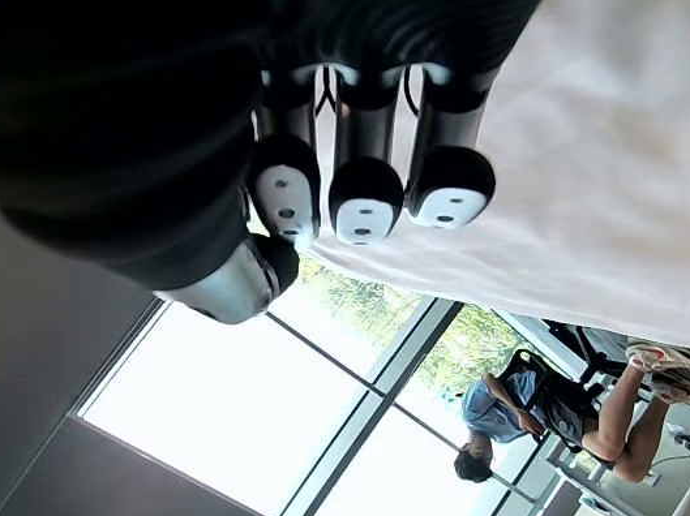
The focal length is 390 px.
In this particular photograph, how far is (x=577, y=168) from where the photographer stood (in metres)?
0.255

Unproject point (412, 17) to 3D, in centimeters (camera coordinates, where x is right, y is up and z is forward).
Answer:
(1.0, 3.6, 6.2)

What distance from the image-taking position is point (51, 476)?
5.487ft

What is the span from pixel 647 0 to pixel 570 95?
0.179 ft

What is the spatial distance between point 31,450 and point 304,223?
7.513ft

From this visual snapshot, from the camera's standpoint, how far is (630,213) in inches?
10.21

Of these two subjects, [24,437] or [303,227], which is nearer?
[303,227]

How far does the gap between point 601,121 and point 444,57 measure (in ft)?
0.662

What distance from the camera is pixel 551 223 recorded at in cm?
28.8

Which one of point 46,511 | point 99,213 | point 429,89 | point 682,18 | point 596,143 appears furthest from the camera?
point 46,511

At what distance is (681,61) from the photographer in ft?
0.608

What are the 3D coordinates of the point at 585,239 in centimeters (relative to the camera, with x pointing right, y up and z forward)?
(16.9, 1.3, 28.6)

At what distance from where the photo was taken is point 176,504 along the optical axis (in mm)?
1839

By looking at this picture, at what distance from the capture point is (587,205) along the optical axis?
0.270m

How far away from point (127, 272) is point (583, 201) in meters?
0.285

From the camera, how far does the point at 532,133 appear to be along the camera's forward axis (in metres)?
0.253

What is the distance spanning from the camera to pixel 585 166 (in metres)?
0.251

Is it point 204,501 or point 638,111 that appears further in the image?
point 204,501

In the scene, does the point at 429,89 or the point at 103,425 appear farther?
the point at 103,425

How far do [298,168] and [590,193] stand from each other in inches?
9.40

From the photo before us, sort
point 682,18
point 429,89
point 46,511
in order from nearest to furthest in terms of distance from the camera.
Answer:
point 429,89 < point 682,18 < point 46,511

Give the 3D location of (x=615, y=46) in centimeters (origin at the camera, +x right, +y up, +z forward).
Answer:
(12.7, 10.0, 19.6)

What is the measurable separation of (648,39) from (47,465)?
2342 millimetres
